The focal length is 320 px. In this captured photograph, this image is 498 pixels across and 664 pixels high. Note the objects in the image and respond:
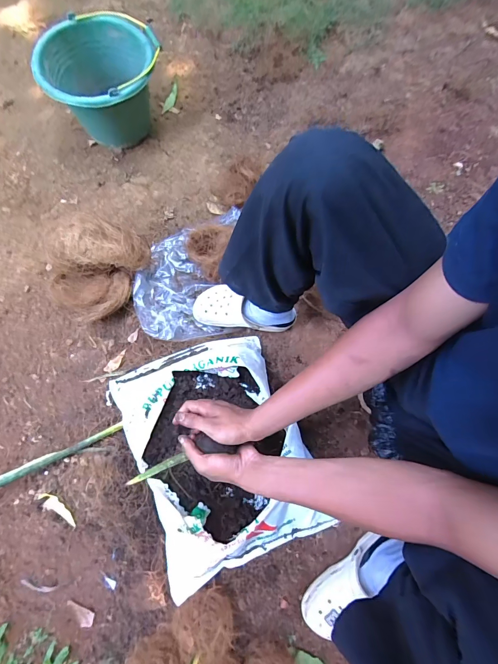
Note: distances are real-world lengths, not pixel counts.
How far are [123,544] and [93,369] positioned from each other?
36.7cm

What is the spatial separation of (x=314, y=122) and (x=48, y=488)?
1.222 meters

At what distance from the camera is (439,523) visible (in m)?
0.311

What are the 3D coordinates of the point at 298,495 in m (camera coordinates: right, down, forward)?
(0.065, 0.215, 0.416)

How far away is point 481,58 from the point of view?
1.055 m

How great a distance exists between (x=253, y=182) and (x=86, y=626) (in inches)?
39.99

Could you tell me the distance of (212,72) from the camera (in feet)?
3.379

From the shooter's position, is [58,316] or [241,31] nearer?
[58,316]

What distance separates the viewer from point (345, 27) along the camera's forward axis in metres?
1.084

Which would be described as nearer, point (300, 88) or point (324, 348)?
point (324, 348)

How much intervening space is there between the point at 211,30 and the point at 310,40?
1.097 ft

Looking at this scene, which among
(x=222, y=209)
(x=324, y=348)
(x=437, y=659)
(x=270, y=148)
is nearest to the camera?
(x=437, y=659)

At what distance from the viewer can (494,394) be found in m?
0.311

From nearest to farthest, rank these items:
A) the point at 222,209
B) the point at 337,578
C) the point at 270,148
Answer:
the point at 337,578, the point at 222,209, the point at 270,148

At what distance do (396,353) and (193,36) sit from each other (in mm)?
1264

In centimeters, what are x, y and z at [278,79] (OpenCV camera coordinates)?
(9.5, -82.0, 102.9)

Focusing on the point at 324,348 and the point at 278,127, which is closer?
the point at 324,348

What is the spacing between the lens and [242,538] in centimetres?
58.1

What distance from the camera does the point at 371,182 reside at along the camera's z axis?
307mm

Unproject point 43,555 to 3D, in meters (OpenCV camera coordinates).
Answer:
(-0.414, 0.451, 0.637)

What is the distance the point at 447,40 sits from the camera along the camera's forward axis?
3.522ft

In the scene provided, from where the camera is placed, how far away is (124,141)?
3.013 ft

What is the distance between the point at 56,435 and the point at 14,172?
0.759 metres
